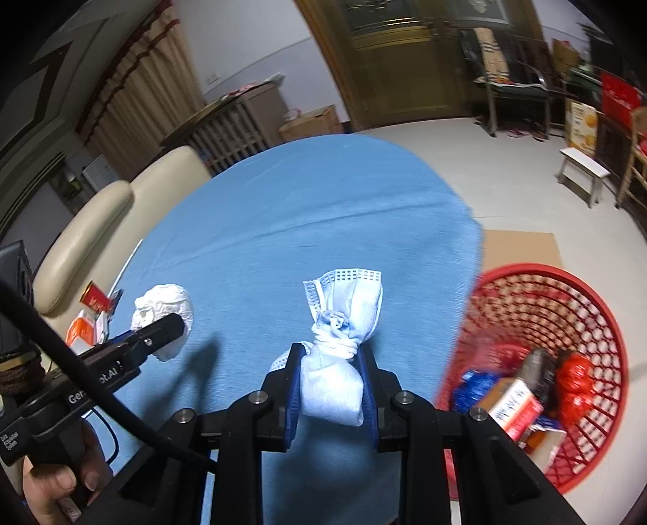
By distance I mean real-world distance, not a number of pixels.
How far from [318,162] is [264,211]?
145 mm

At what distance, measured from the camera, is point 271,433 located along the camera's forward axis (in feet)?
0.21

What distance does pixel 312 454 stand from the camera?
0.14 metres

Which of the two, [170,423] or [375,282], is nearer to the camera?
[170,423]

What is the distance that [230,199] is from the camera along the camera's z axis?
1.580 feet

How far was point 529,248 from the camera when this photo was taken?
0.34 meters

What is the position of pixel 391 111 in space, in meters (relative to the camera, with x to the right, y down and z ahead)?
(0.627, -1.704, 1.961)

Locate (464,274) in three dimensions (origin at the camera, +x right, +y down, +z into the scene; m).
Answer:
(0.115, -0.008, 0.188)

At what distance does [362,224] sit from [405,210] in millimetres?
51

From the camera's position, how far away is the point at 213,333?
0.813ft

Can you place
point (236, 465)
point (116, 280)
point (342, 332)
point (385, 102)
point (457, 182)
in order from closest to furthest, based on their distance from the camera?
point (236, 465) → point (342, 332) → point (116, 280) → point (457, 182) → point (385, 102)

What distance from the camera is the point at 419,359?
0.511 feet

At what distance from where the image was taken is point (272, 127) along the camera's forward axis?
184.1cm

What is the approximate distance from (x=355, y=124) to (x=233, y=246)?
2403mm

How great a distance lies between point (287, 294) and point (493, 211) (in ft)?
3.87

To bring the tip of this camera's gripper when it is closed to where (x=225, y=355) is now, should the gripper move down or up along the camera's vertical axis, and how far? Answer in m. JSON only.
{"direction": "down", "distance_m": 0.033}

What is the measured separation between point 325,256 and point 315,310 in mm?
120

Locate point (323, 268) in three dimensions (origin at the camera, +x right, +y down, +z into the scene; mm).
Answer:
(-4, -16, 244)

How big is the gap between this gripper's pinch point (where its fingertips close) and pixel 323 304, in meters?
0.03

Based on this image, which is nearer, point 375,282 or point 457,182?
point 375,282

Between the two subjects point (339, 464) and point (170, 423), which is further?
point (339, 464)

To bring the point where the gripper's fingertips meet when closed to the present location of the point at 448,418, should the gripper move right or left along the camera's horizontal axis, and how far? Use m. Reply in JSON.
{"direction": "right", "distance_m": 0.039}

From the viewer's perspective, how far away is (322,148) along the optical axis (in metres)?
0.47

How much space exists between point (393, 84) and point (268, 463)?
2636 mm

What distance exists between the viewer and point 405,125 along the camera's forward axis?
1.97 meters

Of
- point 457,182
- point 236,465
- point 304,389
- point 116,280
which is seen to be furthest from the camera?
point 457,182

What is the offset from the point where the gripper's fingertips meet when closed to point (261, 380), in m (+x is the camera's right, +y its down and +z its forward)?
(-0.056, 0.044, 0.063)
